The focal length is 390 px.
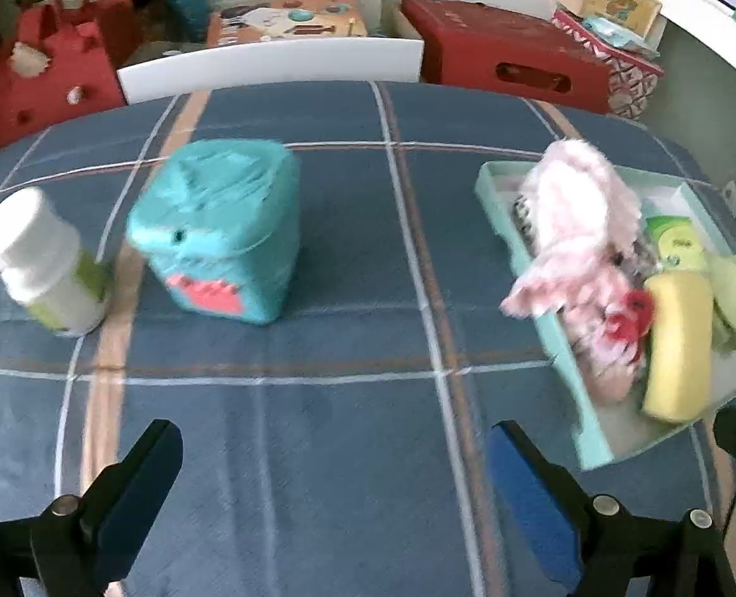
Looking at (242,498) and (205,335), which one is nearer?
(242,498)

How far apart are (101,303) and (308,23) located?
1.600 feet

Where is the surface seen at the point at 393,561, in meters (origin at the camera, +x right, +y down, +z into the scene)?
(0.016, 0.131, 0.163)

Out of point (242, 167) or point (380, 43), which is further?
point (380, 43)

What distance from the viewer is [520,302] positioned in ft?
0.695

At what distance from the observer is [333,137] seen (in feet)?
1.113

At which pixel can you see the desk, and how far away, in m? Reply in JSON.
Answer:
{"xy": [333, 274], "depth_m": 0.253}

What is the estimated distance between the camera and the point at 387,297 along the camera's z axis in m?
0.247

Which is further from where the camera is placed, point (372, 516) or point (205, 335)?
point (205, 335)

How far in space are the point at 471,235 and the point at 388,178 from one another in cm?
8.4

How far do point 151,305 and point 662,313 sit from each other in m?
0.332

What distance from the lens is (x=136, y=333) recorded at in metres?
0.219

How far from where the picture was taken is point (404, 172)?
0.316 m

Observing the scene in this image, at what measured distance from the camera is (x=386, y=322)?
237 mm

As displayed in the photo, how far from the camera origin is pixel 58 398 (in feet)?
0.613

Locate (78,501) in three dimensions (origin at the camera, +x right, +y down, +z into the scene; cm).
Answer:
(-6.2, 4.4, 5.8)

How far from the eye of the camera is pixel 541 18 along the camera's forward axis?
0.628 meters

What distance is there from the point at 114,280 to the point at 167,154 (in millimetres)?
146
